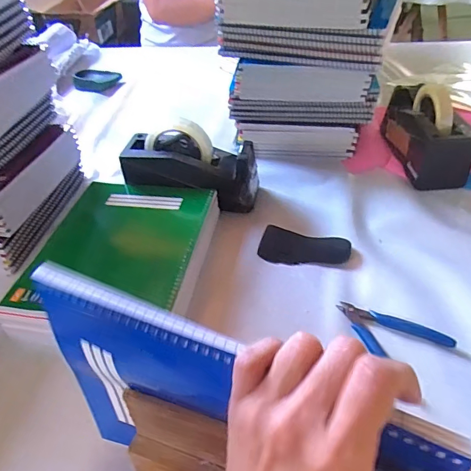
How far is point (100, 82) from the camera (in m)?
1.001
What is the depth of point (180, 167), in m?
0.590
